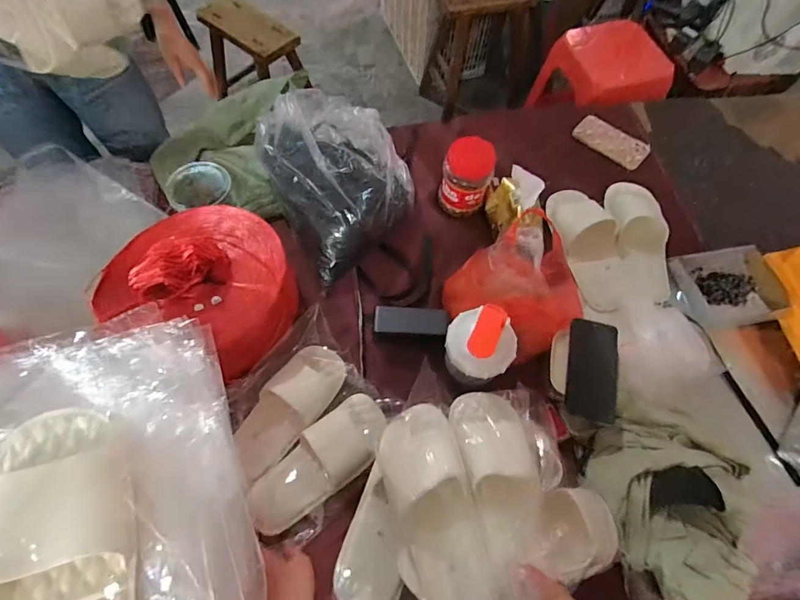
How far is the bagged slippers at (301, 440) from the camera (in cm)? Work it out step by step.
Edges: (251, 514), (381, 409)
Physical span: about 25.9 cm
Apparent span = sqrt((381 - 251)^2 + (514 - 409)^2) = 167 px
Focal length: about 430 px
Distance from the camera = focal length * physical span / apparent span = 430 * 25.9 / 167 = 66.7 cm
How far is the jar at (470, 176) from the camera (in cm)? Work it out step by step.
Edges: (475, 135), (457, 216)
Physical span: about 16.6 cm
Apparent span = sqrt((475 - 457)^2 + (216 - 135)^2) = 83 px
Distance from the camera = focal length * physical span / apparent span = 430 * 16.6 / 83 = 86.0 cm
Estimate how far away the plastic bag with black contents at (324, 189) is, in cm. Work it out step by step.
Edges: (282, 94), (365, 251)
Physical span: about 34.2 cm
Apparent span = sqrt((365 - 282)^2 + (251 - 94)^2) = 178 px
Distance from the camera = focal length * physical span / apparent span = 430 * 34.2 / 178 = 82.6 cm
